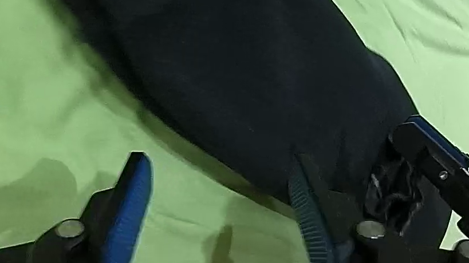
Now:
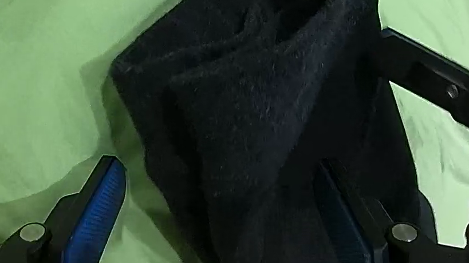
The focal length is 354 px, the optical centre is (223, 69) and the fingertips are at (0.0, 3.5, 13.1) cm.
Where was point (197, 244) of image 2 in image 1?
[131, 85]
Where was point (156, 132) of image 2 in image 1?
[80, 7]
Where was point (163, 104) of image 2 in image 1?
out of view
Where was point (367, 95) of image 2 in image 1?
out of view
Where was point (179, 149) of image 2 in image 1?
[95, 12]
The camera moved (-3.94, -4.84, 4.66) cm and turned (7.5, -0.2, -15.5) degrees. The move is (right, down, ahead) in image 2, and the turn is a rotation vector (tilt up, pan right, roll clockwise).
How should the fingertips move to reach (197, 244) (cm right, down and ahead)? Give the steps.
Match in image 1: (131, 85)
Lens distortion: too large to triangulate
Depth ~ 13.0 cm
Right of the camera ~ -1.0 cm
Down from the camera ~ 7.1 cm
From the fingertips = (right, down, depth) - fingertips = (-1.0, 7.1, 13.0) - (0.0, 3.5, 13.1) = (-1.0, 3.6, -0.1) cm
If I closed now, would that point be between the fingertips? no
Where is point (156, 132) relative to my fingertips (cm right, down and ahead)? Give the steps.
Match in image 1: (80, 7)
Lens distortion: too large to triangulate
Depth ~ 11.6 cm
Right of the camera = (x - centre x) * depth / focal length = (156 - 223) * 11.6 / 354 = -2.2 cm
Down from the camera = (y - centre y) * depth / focal length = (132 - 69) * 11.6 / 354 = 2.1 cm
From the fingertips = (right, down, depth) - fingertips = (-2.2, 2.1, 11.6) - (0.0, 3.5, 13.1) = (-2.2, -1.4, -1.5) cm
If I closed now, would that point be between the fingertips? maybe
